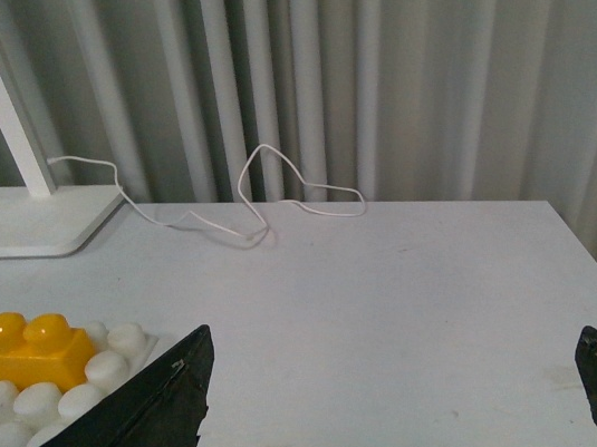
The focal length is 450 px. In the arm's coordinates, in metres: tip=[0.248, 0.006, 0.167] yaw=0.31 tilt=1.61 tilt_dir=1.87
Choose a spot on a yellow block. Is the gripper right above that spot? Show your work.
Yellow block: pixel (35, 351)
Where the gripper would land: below the image
Error right in the image ≈ -0.224 m
Error up in the image ≈ 0.149 m
Image right, in the arm's axes = (cos(yaw), sin(yaw)) = (cos(0.31), sin(0.31)) = (0.952, 0.305)
Image up, in the arm's axes = (-sin(yaw), cos(yaw)) = (-0.305, 0.952)
Move = error right × image right + error up × image up = -0.224 × (0.952, 0.305) + 0.149 × (-0.305, 0.952) = (-0.259, 0.074) m
Target = tip + move = (0.248, 0.006) + (-0.259, 0.074) = (-0.011, 0.080) m
Distance to move = √((-0.259)² + 0.074²) = 0.269 m
Lined up (within 0.02 m)? 0.269 ≥ 0.02, so no
